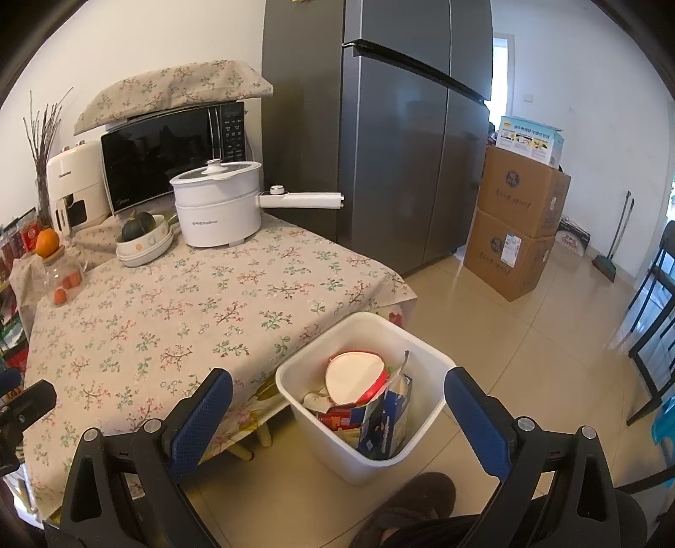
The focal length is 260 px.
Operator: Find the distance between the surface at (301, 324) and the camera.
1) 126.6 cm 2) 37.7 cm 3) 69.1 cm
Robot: 2
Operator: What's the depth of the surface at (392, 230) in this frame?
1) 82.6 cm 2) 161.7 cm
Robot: 1
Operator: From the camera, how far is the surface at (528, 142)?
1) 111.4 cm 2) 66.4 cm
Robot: 2
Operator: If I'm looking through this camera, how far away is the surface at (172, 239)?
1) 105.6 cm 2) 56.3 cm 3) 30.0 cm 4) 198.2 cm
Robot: 2
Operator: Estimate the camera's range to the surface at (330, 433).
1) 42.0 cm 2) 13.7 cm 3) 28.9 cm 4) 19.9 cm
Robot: 3
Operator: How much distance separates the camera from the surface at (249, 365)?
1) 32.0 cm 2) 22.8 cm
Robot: 1
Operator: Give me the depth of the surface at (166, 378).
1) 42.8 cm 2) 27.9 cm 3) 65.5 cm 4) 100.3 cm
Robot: 2
